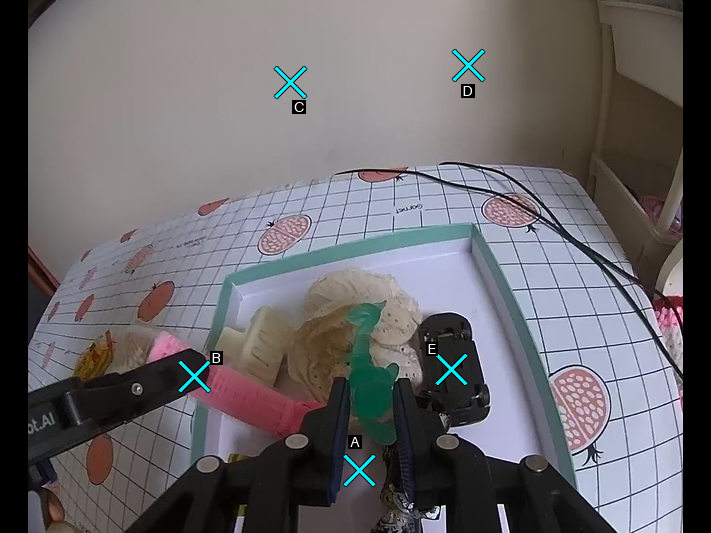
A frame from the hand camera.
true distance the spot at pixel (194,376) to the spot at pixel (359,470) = 11 centimetres
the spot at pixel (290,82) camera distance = 37 centimetres
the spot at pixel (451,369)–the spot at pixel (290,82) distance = 43 centimetres
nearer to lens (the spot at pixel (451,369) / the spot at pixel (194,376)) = the spot at pixel (194,376)
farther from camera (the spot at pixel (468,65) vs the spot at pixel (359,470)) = the spot at pixel (468,65)
